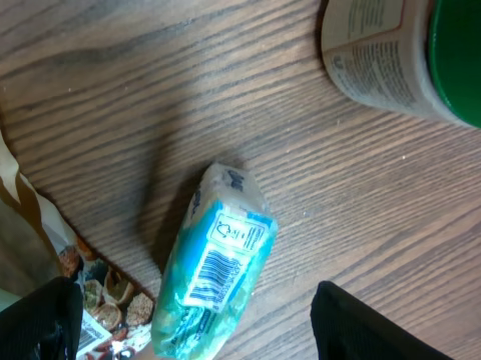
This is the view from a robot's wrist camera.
- A point one quarter of the way from the green lid at (x=471, y=23) toward the tissue packet at (x=226, y=235) lies on which side of the green lid at (x=471, y=23), left or right?
a: right b: left
- b: left
- Does the green lid at (x=471, y=23) fall short of being as far from the camera as the tissue packet at (x=226, y=235)?
a: no b: yes
- b: yes
